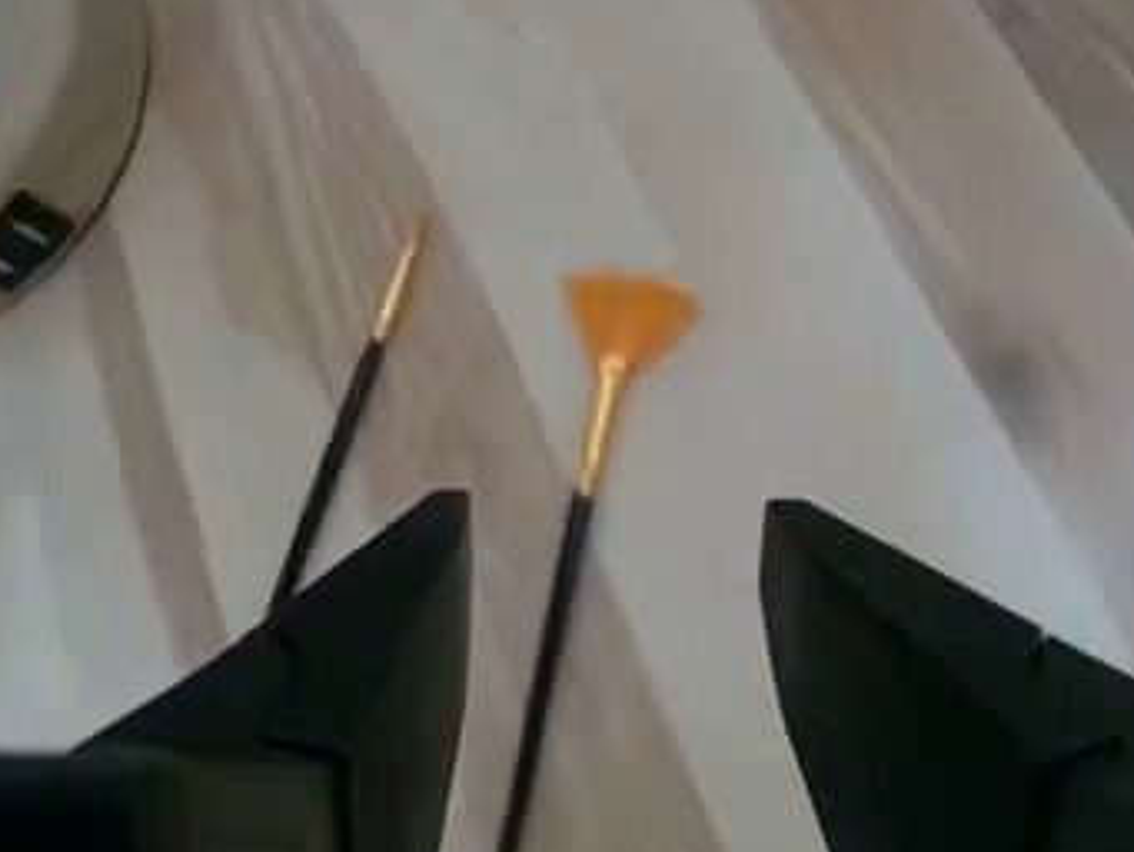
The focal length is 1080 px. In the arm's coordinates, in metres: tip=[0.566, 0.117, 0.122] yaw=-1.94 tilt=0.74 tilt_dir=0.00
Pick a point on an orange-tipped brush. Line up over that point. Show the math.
Orange-tipped brush: pixel (633, 314)
Spot straight below the gripper: (763, 628)
Error right in the picture ≈ -0.025 m
Error up in the picture ≈ 0.072 m
Picture right, in the arm's axes = (cos(yaw), sin(yaw)) = (cos(-1.94), sin(-1.94)) = (-0.361, -0.933)
Picture up, in the arm's axes = (-sin(yaw), cos(yaw)) = (0.933, -0.361)
Move = error right × picture right + error up × picture up = -0.025 × (-0.361, -0.933) + 0.072 × (0.933, -0.361) = (0.076, -0.003) m
Target = tip + move = (0.566, 0.117) + (0.076, -0.003) = (0.642, 0.114) m
Length of the move = √(0.076² + (-0.003)²) = 0.076 m
Lined up before moving (within 0.02 m)? 0.076 ≥ 0.02, so no
